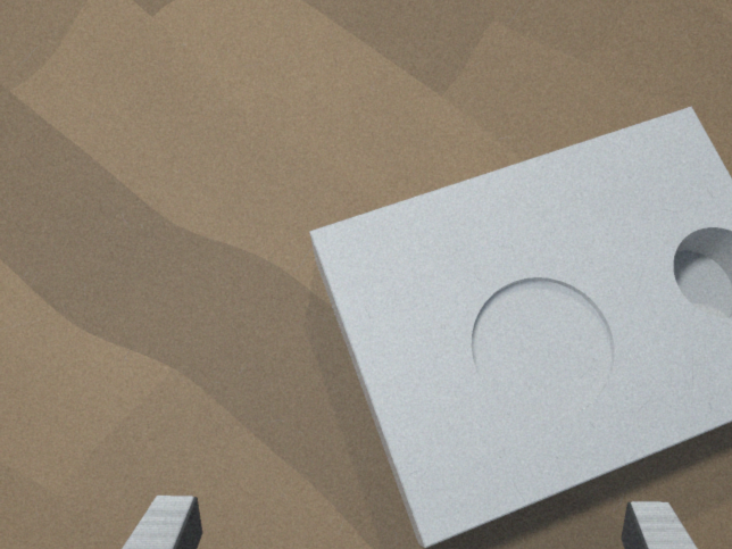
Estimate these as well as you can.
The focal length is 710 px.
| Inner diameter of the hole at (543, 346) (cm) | 5 cm |
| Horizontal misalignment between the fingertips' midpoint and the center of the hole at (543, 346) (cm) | 8 cm |
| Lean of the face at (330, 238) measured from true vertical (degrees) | 90 deg |
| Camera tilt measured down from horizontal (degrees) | 71 deg |
